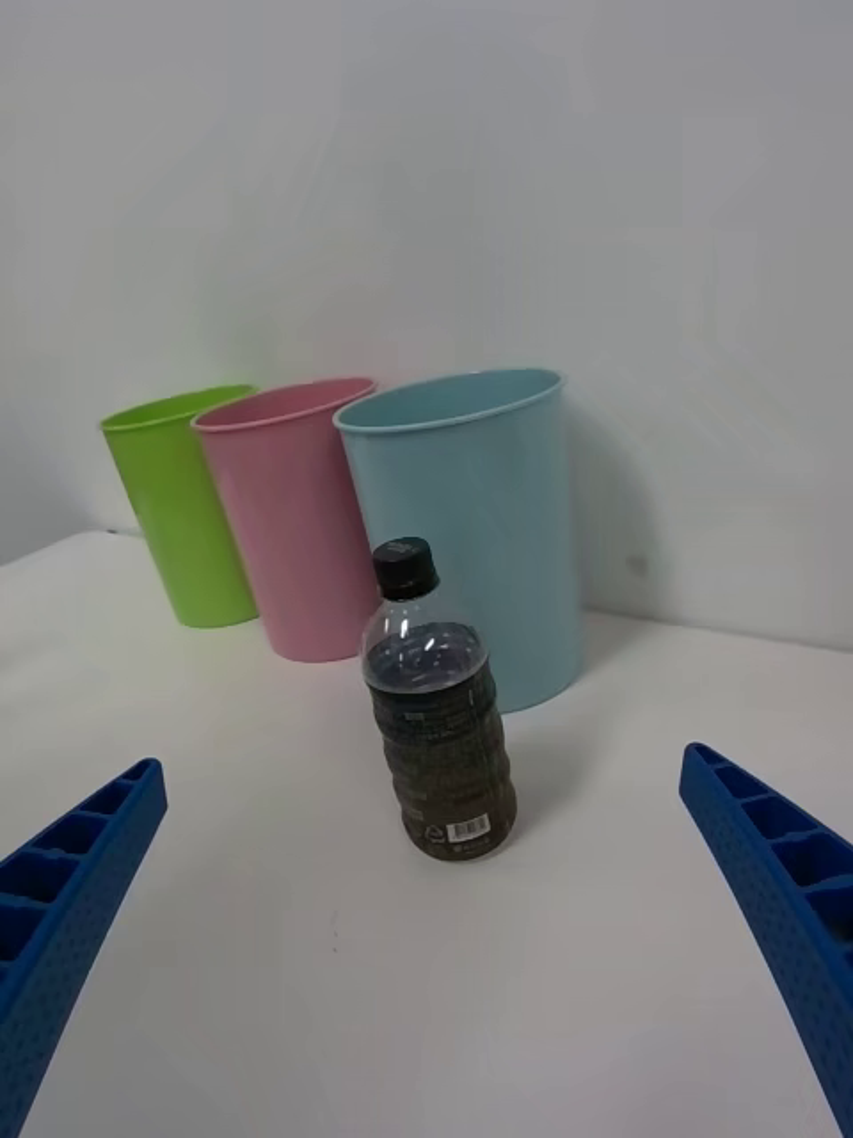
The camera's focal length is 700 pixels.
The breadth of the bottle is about 2.5 in.
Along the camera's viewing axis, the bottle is 13.7 in out.
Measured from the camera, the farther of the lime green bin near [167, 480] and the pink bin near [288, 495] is the lime green bin.
